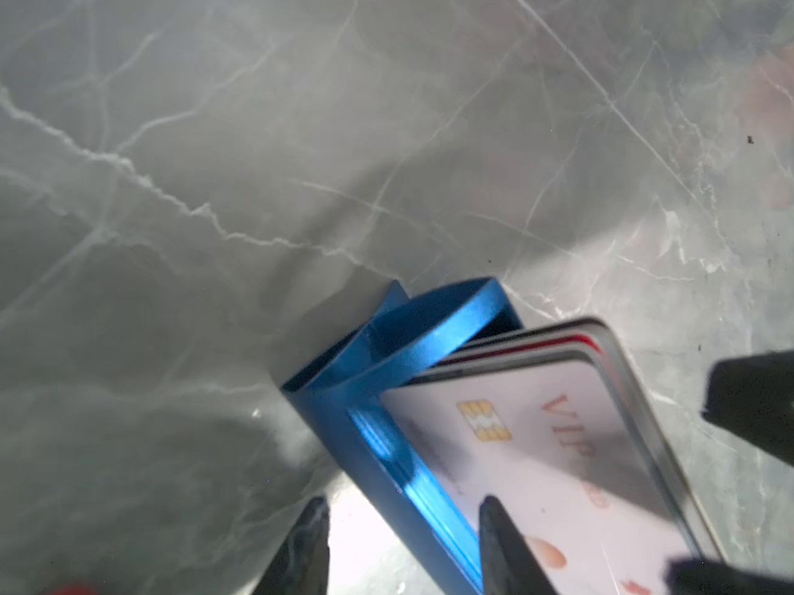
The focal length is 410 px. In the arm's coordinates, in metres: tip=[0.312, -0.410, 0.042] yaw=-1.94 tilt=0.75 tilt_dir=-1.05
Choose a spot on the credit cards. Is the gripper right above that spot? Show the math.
Credit cards: at (543, 454)
Going straight down, the gripper lands at: (404, 505)
Error right in the picture ~ 0.018 m
Error up in the picture ~ 0.015 m
Picture right, in the arm's axes = (cos(yaw), sin(yaw)) = (cos(-1.94), sin(-1.94)) = (-0.361, -0.933)
Picture up, in the arm's axes = (-sin(yaw), cos(yaw)) = (0.933, -0.361)
Move = error right * picture right + error up * picture up = 0.018 * (-0.361, -0.933) + 0.015 * (0.933, -0.361) = (0.007, -0.022) m
New position = tip + move = (0.312, -0.410) + (0.007, -0.022) = (0.319, -0.432) m
Distance to move = sqrt(0.007**2 + (-0.022)**2) = 0.023 m
Lined up (within 0.02 m)? 0.023 >= 0.02, so no
